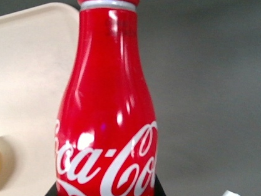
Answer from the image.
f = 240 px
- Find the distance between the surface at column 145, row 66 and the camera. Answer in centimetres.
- I'd say 27.1 centimetres.
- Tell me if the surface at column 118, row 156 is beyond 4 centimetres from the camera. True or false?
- true
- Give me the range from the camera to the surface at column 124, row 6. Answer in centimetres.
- Around 10.0 centimetres.
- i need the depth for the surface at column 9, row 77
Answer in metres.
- Depth: 0.266 metres.
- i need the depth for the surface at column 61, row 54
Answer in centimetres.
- Roughly 26.3 centimetres.
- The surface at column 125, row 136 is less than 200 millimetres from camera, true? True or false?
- true
